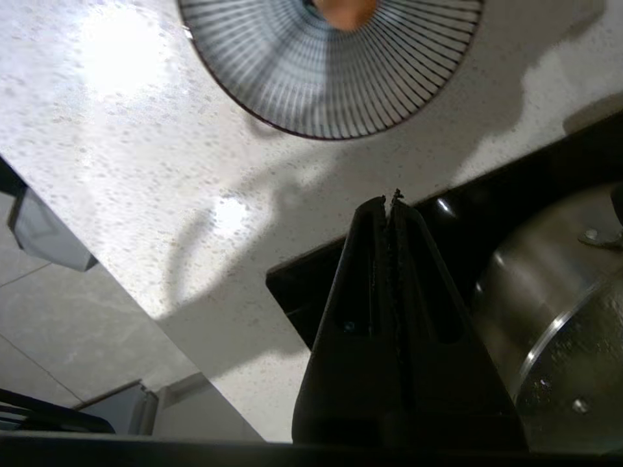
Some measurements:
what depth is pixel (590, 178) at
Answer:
346 mm
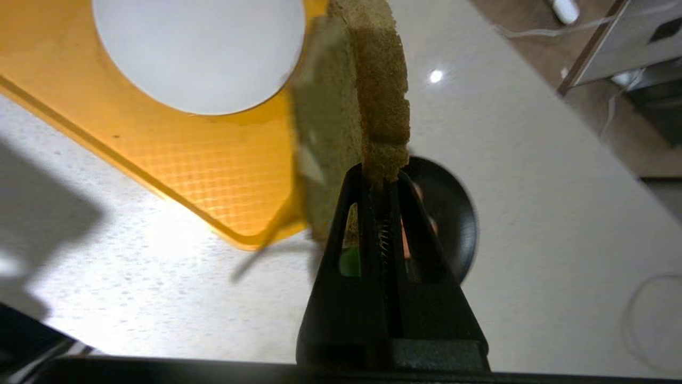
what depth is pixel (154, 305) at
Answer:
365 mm
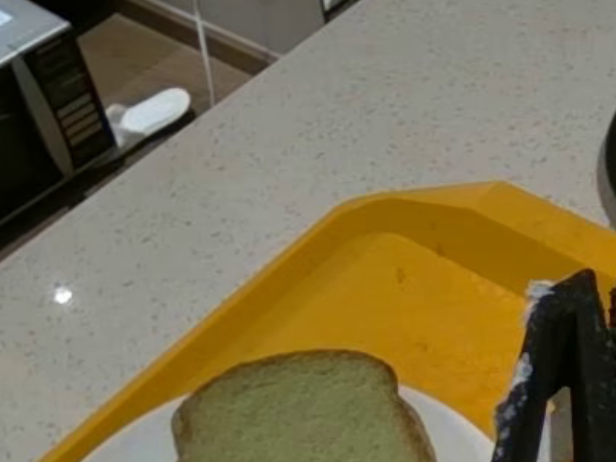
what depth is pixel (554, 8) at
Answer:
644 mm
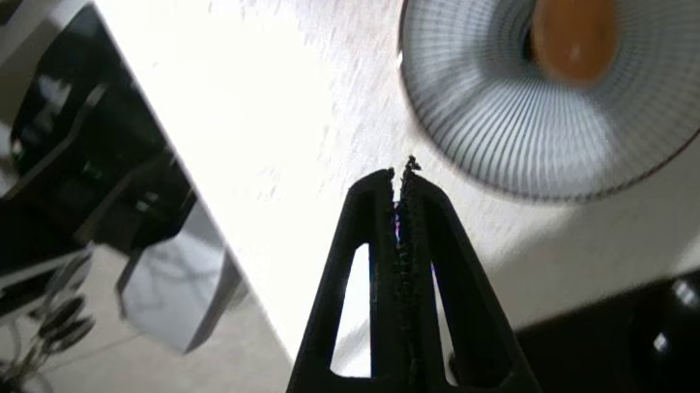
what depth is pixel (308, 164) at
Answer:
401 mm
